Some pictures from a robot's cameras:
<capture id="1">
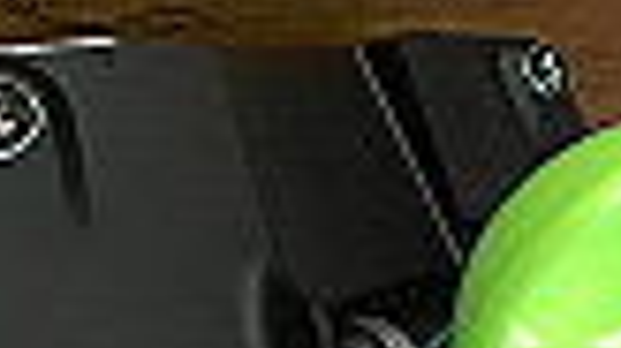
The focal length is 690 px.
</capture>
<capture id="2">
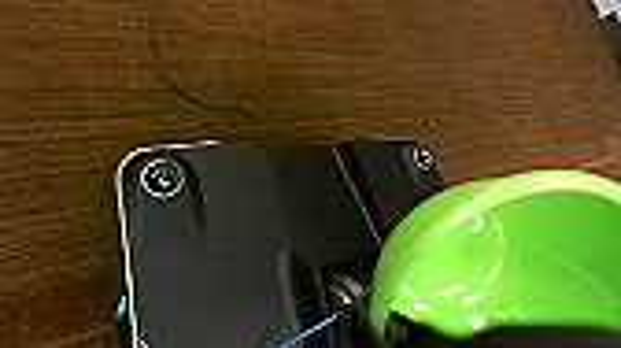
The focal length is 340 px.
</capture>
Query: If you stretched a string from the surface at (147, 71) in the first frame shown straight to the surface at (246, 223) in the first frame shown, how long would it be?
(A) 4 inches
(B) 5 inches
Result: B
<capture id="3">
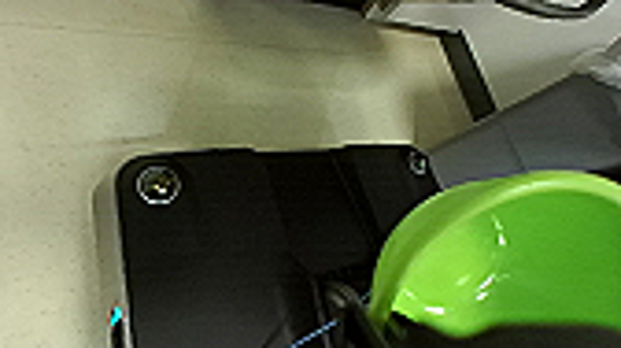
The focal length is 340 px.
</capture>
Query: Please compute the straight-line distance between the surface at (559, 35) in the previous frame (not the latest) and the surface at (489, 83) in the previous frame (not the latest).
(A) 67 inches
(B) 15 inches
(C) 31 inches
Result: C
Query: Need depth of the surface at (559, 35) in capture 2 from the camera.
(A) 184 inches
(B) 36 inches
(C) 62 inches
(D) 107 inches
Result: C
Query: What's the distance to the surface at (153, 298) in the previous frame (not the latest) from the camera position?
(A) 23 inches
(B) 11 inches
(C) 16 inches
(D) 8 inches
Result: C
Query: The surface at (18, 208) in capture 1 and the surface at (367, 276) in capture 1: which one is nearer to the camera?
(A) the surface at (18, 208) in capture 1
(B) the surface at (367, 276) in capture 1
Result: A
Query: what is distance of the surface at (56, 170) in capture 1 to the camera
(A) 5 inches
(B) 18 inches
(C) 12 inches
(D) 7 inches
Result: B
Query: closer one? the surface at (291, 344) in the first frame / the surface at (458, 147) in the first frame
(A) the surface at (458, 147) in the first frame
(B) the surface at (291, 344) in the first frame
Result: B
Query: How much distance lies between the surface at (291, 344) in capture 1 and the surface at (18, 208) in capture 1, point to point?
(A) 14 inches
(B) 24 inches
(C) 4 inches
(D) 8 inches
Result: D
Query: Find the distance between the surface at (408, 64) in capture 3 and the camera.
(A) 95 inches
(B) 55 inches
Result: B
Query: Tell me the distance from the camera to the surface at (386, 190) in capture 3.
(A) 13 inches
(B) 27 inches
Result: B
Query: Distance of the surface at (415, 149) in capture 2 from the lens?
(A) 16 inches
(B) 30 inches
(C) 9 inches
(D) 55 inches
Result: B
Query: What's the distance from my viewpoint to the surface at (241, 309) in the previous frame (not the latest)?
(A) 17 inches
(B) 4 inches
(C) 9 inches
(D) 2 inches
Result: A
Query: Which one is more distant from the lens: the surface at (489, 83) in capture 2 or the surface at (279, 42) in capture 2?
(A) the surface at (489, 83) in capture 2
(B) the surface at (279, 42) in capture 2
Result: A
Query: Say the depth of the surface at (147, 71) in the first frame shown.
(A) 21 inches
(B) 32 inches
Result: A
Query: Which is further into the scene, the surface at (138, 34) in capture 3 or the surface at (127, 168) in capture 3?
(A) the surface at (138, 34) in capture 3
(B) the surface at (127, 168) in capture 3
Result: A
